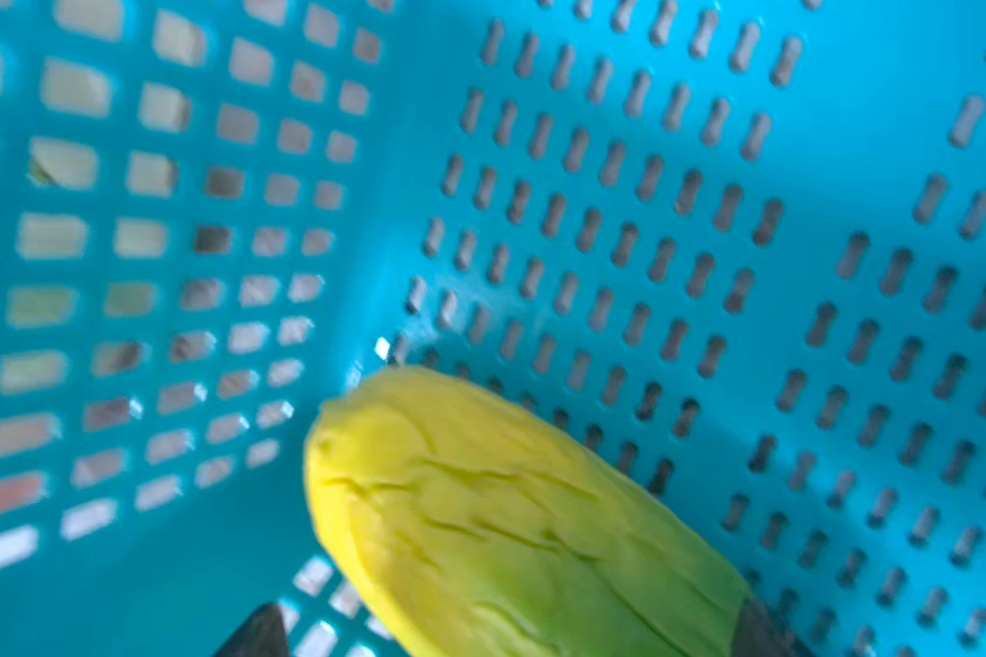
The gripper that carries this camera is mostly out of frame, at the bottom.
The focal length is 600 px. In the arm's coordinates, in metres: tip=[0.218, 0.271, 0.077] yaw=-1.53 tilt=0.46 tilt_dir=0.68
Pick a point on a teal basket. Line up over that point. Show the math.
Teal basket: pixel (658, 91)
Spot straight below the gripper: (533, 566)
Error right in the picture: about 0.020 m
Error up in the picture: about 0.087 m
Picture right, in the arm's axes = (cos(yaw), sin(yaw)) = (cos(-1.53), sin(-1.53)) = (0.041, -0.999)
Picture up, in the arm's axes = (-sin(yaw), cos(yaw)) = (0.999, 0.041)
Move = error right * picture right + error up * picture up = 0.020 * (0.041, -0.999) + 0.087 * (0.999, 0.041) = (0.088, -0.016) m
New position = tip + move = (0.218, 0.271) + (0.088, -0.016) = (0.306, 0.255) m
Distance to move = sqrt(0.088^2 + (-0.016)^2) = 0.089 m
Lined up already (within 0.02 m)? 0.089 >= 0.02, so no
